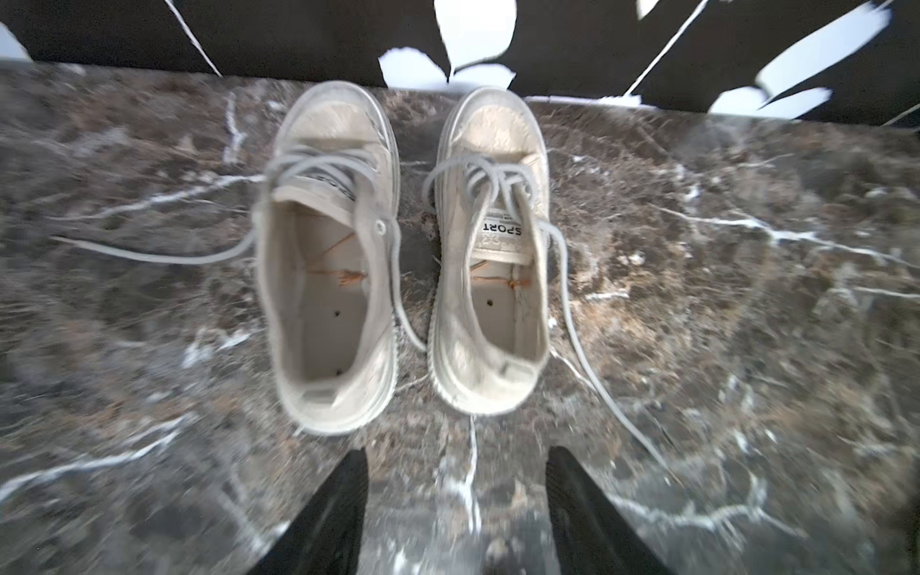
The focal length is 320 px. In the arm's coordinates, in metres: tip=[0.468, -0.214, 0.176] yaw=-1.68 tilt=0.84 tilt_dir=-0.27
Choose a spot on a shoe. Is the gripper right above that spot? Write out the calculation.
Shoe: at (324, 246)
Going straight down, the gripper lands at: (417, 428)
Offset right in the picture ≈ -0.076 m
Offset up in the picture ≈ 0.121 m
Picture right, in the arm's axes = (cos(yaw), sin(yaw)) = (cos(-1.68), sin(-1.68)) = (-0.109, -0.994)
Picture up, in the arm's axes = (-sin(yaw), cos(yaw)) = (0.994, -0.109)
Move = offset right * picture right + offset up * picture up = -0.076 * (-0.109, -0.994) + 0.121 * (0.994, -0.109) = (0.129, 0.062) m
New position = tip + move = (0.468, -0.214) + (0.129, 0.062) = (0.597, -0.152) m
Length of the move = sqrt(0.129^2 + 0.062^2) = 0.143 m
Lined up (within 0.02 m)? 0.143 >= 0.02, so no
